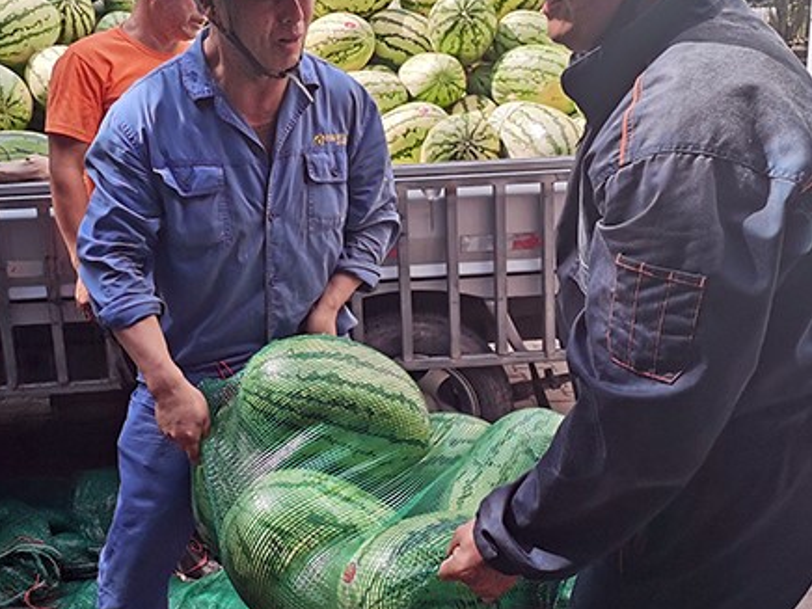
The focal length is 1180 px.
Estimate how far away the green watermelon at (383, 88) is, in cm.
563.3
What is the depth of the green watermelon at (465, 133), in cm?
518.4
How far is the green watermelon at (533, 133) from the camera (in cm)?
517.6
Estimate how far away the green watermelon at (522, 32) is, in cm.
600.4
